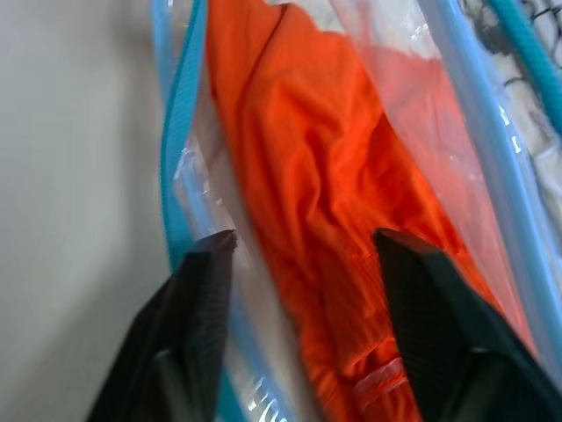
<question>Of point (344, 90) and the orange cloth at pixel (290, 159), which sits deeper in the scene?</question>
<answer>It's point (344, 90).</answer>
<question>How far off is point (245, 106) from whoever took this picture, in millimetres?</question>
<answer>Around 127 millimetres.</answer>
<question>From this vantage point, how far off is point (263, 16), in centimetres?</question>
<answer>It's roughly 14.0 centimetres from the lens.</answer>
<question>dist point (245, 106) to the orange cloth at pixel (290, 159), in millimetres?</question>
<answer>About 26 millimetres.</answer>
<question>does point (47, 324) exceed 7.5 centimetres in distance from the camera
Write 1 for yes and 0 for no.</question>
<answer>1</answer>
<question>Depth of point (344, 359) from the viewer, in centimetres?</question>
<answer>It's 10.9 centimetres away.</answer>
